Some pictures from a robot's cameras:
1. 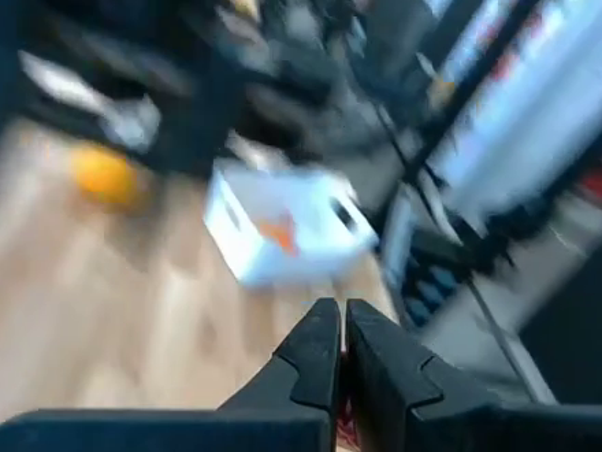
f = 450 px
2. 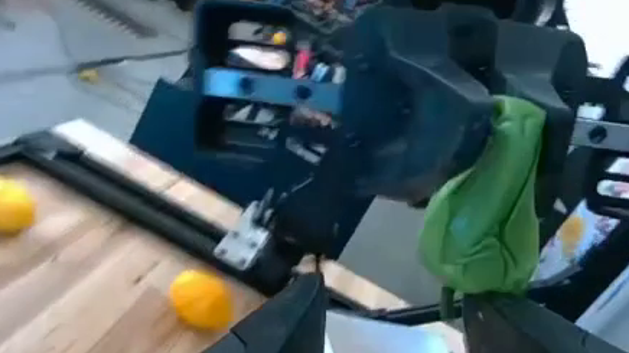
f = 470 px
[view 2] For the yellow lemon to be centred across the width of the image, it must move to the right.
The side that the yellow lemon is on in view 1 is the left.
